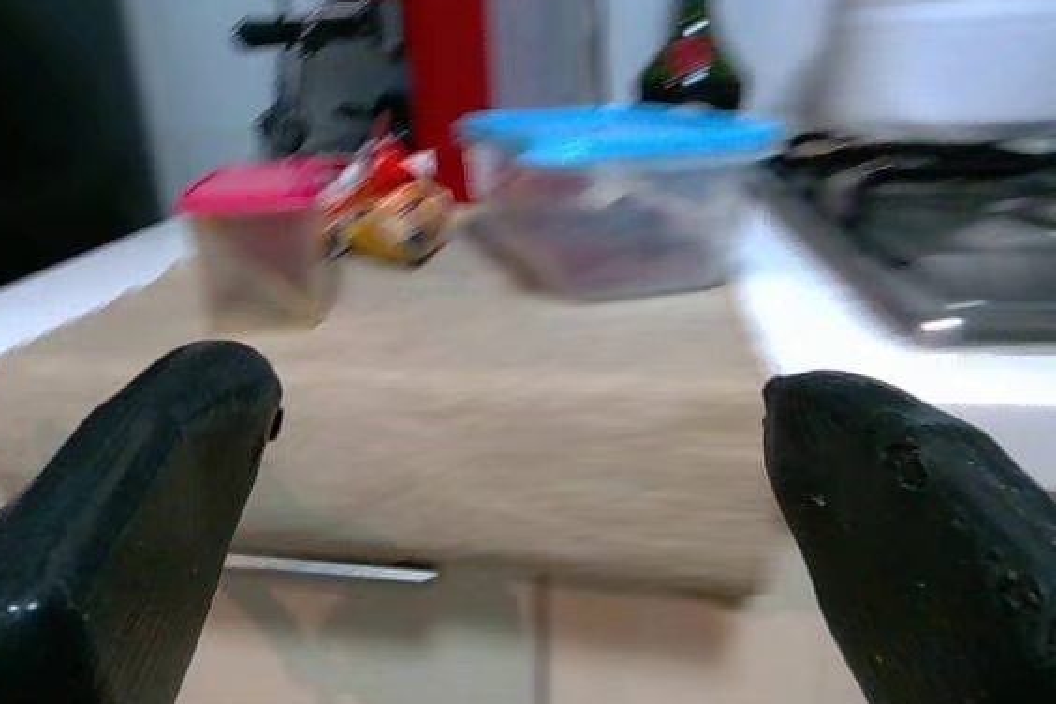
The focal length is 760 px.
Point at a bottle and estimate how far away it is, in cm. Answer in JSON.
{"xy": [691, 68], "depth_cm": 67.0}
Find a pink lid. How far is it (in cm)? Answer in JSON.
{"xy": [201, 197], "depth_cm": 33.4}
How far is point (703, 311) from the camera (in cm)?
35.0
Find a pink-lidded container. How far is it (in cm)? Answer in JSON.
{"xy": [266, 268], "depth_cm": 35.1}
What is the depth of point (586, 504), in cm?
28.8
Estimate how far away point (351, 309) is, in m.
0.384
